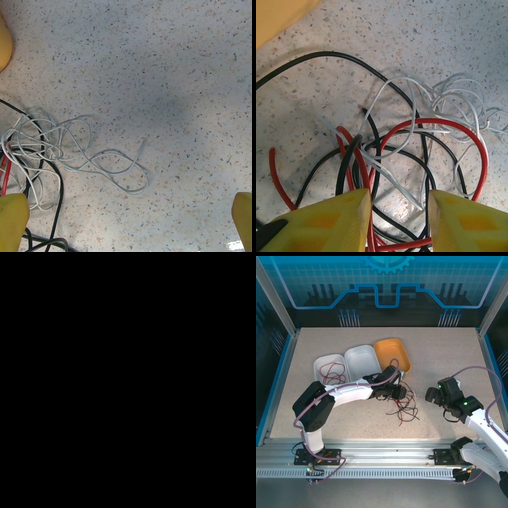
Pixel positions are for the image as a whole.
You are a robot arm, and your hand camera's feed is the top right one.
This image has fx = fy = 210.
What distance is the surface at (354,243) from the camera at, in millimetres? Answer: ~64 millimetres
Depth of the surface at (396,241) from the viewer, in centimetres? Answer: ~15 centimetres
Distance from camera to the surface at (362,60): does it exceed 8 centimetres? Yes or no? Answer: yes
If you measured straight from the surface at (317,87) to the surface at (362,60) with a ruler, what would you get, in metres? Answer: ~0.04 metres
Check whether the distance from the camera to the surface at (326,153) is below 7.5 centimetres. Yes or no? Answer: no
